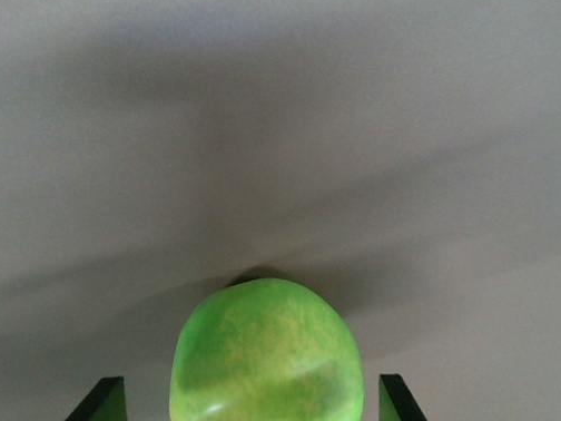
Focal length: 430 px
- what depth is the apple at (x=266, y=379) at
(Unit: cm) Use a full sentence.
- The distance from the camera to the apple at (x=266, y=379) is 15.7 centimetres.
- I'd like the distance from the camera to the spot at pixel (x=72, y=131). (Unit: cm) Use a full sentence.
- The z-distance from the camera to the spot at pixel (x=72, y=131) is 16.5 centimetres.
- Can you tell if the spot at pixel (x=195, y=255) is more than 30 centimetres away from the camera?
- No
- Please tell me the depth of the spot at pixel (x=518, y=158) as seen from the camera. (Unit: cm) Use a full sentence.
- Seen from the camera, the spot at pixel (x=518, y=158) lies at a depth of 18.5 centimetres.
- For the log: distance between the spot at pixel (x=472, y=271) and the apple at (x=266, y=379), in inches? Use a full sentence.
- The 3D distance between the spot at pixel (x=472, y=271) and the apple at (x=266, y=379) comes to 4.7 inches.
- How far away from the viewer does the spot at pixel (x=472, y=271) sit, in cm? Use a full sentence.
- From the viewpoint of this photo, the spot at pixel (x=472, y=271) is 21.4 centimetres away.
